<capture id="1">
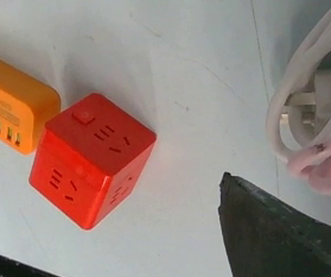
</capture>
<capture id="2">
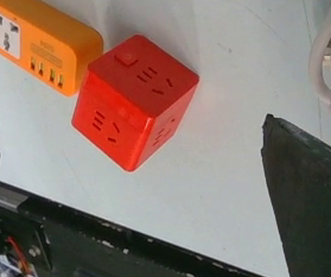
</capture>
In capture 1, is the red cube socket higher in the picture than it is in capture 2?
No.

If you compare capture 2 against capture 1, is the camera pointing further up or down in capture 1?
Up.

